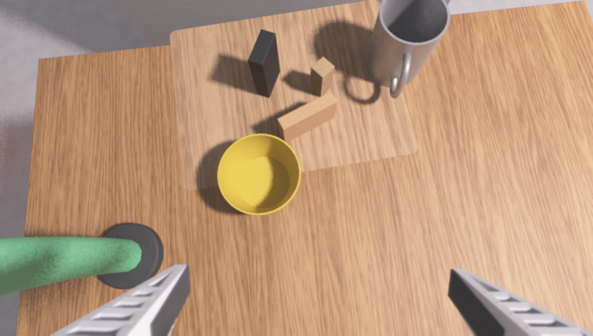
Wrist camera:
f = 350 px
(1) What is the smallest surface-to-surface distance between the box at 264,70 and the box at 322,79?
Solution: 55 mm
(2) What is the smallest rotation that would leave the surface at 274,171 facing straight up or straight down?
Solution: 0°
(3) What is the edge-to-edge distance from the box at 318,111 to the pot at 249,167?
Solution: 13 mm
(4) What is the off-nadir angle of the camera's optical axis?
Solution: 14°
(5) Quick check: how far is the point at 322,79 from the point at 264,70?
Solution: 83 mm
